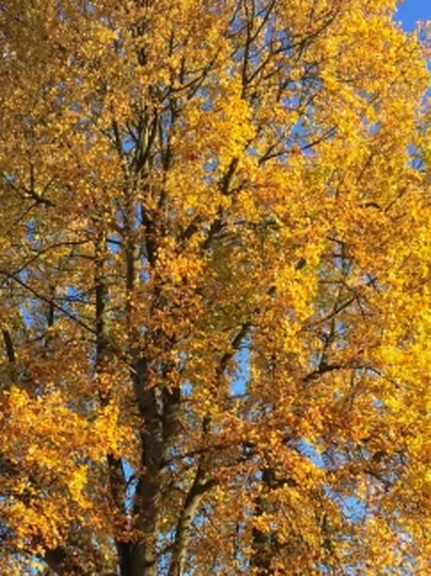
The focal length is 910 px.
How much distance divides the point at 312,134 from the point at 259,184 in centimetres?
271

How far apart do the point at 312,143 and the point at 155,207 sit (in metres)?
3.03

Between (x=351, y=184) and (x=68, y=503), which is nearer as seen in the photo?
(x=68, y=503)

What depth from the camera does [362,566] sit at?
13.1 m

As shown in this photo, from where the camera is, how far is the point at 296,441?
13761mm

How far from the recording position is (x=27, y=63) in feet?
47.6

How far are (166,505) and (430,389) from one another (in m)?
5.49

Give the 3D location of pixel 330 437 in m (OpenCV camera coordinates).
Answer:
(1.60, 2.10, 12.80)

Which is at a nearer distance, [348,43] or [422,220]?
[422,220]

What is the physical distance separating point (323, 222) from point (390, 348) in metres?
2.26

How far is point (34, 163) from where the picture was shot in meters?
14.2

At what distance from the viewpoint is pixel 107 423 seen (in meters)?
12.3

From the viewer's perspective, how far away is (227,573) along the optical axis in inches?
553

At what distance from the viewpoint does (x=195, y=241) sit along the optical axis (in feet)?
45.8

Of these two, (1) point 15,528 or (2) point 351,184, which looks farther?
(2) point 351,184

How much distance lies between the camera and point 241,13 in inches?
631

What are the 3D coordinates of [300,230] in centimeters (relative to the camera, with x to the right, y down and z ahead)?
(118, -79, 1302)

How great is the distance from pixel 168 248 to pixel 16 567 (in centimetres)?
510

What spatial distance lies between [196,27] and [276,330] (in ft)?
17.9

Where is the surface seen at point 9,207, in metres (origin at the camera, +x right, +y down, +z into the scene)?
(-3.26, -1.27, 14.36)

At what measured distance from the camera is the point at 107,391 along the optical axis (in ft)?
46.1
